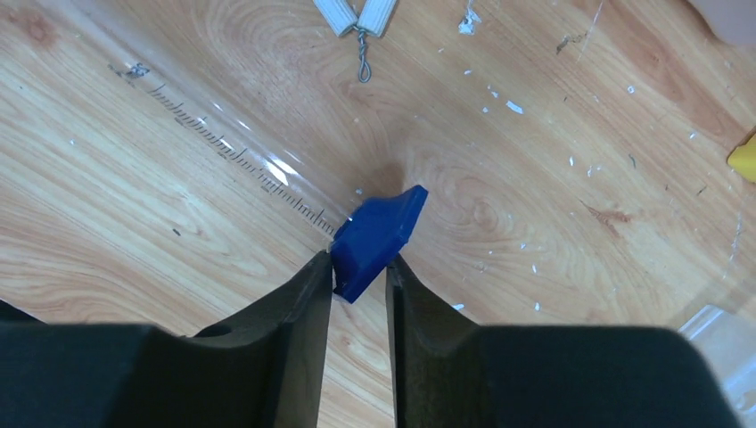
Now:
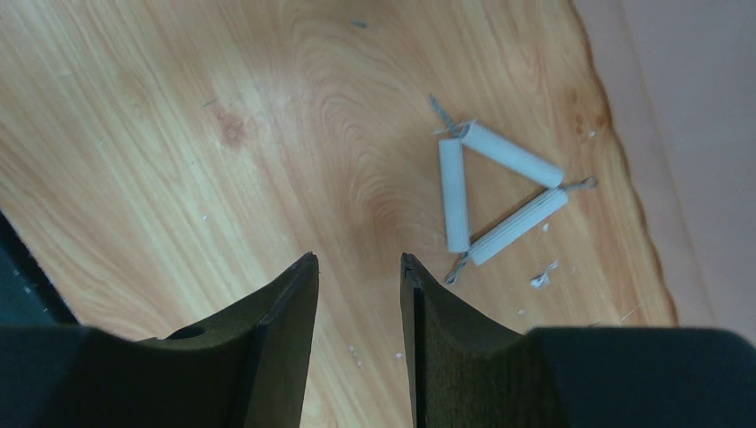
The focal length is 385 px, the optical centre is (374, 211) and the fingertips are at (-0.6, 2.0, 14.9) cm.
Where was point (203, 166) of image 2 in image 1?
[34, 85]
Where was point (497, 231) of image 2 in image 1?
out of view
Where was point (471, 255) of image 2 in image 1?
[364, 25]
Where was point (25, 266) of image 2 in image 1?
out of view
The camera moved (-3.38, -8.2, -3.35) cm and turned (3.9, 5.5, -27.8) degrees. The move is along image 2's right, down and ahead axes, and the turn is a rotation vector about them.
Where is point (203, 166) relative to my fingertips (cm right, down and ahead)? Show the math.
Same point in image 1: (34, 85)
Lens distortion: small
With the camera's turn undone = (34, 85) rotated by (-3.9, -5.5, 27.8) degrees = (78, -55)
Shift in y = -55 - 166 = -221 px
Pixels from centre = -55 - 211 = -266 px
Depth = (focal length · move down - pixels from centre · move ahead) / shift = (385 · (-8.2) - (-266) · (-3.35)) / (-221) = (-3157 - 891.1) / (-221) = -4048.1 / (-221) = 18.3 cm
Right of the camera = (x - centre x) · depth / focal length = (203 - 374) · 18.3 / 385 = -8.1 cm
Down from the camera = (y - centre y) · depth / focal length = (166 - 211) · 18.3 / 385 = -2.1 cm
From the fingertips = (right, down, depth) - fingertips = (-8.1, -2.1, 18.3) - (-0.6, 2.0, 14.9) = (-7.5, -4.1, 3.4) cm
Between the fingers? no
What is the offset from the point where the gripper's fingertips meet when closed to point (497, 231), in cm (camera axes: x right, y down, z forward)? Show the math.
Same point in image 1: out of view, so can't triangulate
Estimated depth ≈ 18.8 cm
Right of the camera = (x - centre x) · depth / focal length = (497 - 374) · 18.8 / 385 = 6.0 cm
Down from the camera = (y - centre y) · depth / focal length = (231 - 211) · 18.8 / 385 = 1.0 cm
From the fingertips = (right, down, depth) - fingertips = (6.0, 1.0, 18.8) - (-0.6, 2.0, 14.9) = (6.6, -1.0, 3.9) cm
Between the fingers? no
